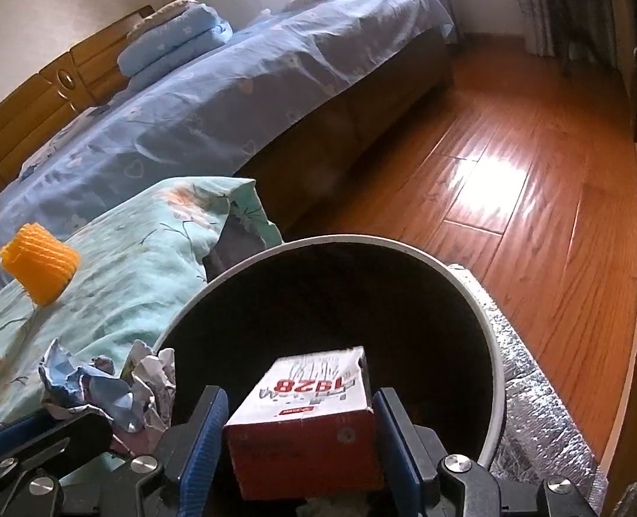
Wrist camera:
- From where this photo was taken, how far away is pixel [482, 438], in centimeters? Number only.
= 12.3
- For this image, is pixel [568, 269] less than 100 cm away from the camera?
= yes
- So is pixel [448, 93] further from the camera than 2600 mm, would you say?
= no
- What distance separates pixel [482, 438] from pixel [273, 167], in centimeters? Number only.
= 80.3
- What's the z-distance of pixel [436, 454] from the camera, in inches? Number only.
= 3.0
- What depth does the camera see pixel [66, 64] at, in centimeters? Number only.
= 180.0
